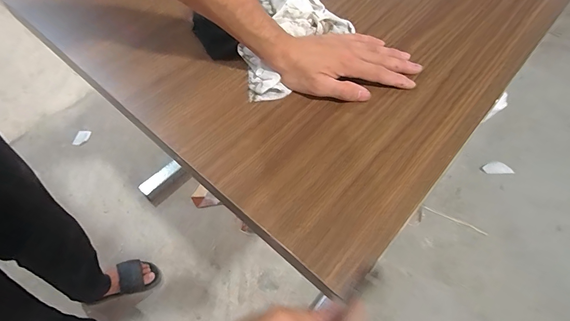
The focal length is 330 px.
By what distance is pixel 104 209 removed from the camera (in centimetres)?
128.1

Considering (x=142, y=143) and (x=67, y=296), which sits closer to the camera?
(x=67, y=296)

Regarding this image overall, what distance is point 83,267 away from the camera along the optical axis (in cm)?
90.9

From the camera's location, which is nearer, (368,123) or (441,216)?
(368,123)

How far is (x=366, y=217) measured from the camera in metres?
0.33

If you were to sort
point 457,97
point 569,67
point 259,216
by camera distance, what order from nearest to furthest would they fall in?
point 259,216 < point 457,97 < point 569,67

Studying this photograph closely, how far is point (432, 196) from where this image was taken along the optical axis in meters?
1.27

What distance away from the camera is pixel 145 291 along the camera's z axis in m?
1.11

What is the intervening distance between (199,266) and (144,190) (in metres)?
0.36

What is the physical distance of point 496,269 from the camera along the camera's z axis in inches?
43.38

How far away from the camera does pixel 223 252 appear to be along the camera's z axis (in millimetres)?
1176

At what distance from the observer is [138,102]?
41.3cm

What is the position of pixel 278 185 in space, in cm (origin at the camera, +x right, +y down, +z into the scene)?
(-0.7, 2.7, 35.4)

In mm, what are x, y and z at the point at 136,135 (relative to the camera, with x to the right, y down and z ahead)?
(-661, -112, 1472)

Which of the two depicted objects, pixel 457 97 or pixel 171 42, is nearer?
pixel 457 97

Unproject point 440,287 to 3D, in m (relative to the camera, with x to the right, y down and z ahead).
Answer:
(0.509, 0.414, 1.081)

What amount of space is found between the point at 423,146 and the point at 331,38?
0.18m

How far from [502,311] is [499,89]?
3.058 ft

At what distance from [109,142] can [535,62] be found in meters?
2.13

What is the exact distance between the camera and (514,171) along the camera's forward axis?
1.33 meters

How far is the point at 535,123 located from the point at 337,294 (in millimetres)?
1617

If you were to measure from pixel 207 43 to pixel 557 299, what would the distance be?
1.28 metres

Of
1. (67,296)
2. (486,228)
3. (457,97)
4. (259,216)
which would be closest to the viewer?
(259,216)
